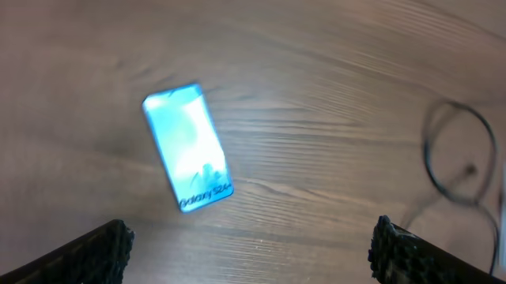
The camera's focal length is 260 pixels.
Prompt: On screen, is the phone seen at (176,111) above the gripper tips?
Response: Yes.

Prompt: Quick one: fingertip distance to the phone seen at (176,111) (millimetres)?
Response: 270 mm.

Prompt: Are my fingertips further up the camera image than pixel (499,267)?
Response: Yes.

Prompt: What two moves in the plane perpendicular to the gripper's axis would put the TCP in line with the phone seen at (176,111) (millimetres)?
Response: Left by 100 mm, down by 39 mm.

